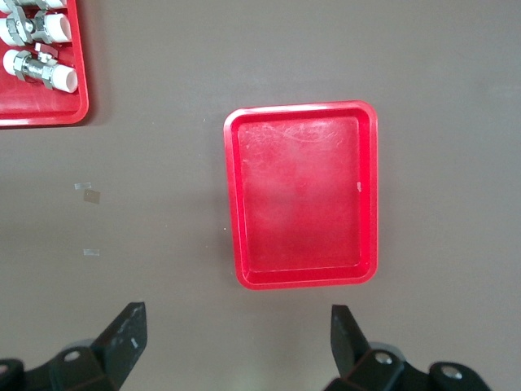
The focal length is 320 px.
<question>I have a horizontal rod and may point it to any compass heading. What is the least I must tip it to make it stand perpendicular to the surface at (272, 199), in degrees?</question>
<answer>about 90 deg</answer>
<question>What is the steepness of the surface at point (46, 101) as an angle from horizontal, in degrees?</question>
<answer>about 1 deg</answer>
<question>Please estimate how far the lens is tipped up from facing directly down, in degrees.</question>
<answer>about 10 deg</answer>
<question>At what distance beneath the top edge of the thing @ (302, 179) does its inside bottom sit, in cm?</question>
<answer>about 2.5 centimetres</answer>
